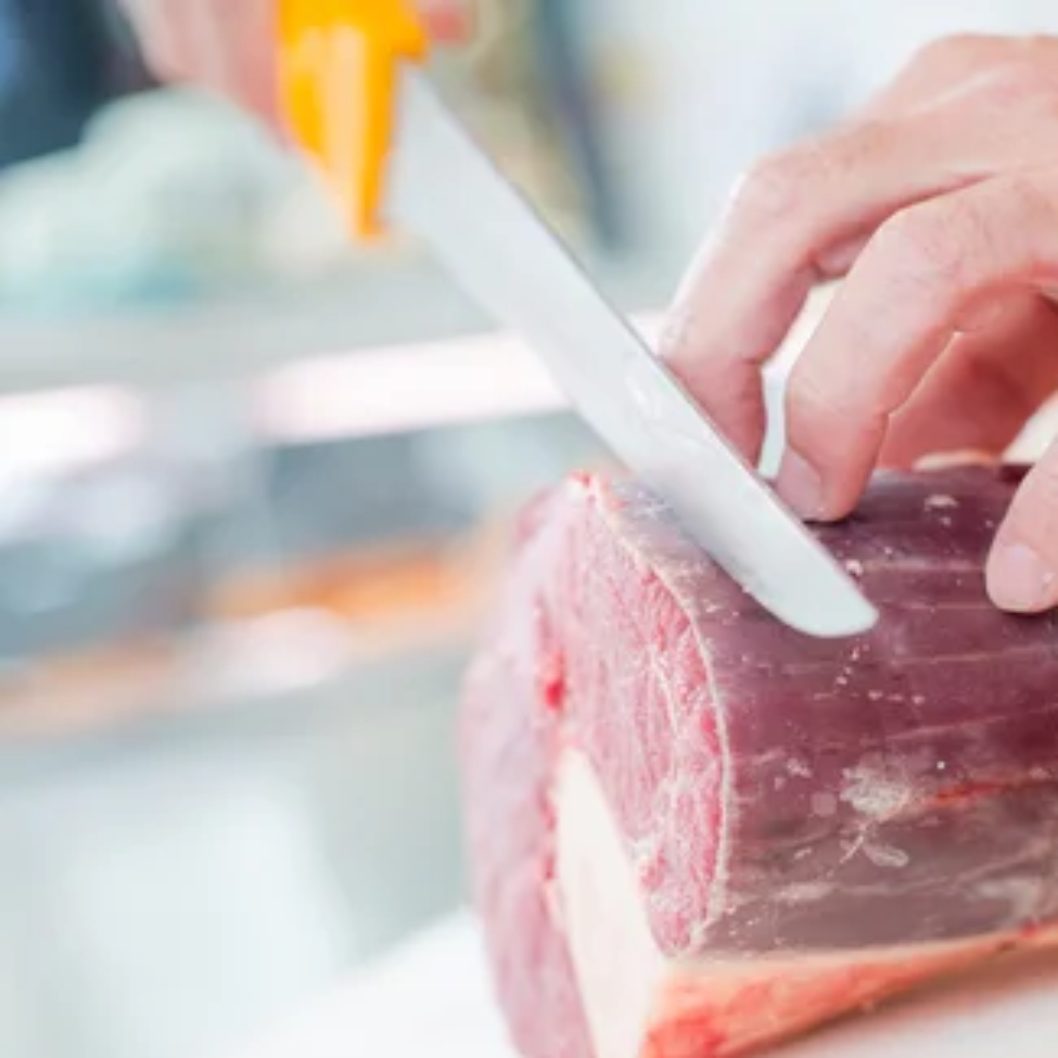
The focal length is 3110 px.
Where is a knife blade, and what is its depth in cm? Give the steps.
Location: (603, 362)
Edge pixels: (395, 96), (844, 636)
Size in the image = √((844 - 395)² + (636 - 96)²) = 702 px
Physical size ≈ 14.0 cm
Depth = focal length × physical size / size in the image = 3110 × 14.0 / 702 = 62.0 cm
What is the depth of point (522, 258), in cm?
62.6
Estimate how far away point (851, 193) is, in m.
0.640
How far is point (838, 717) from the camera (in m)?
0.584
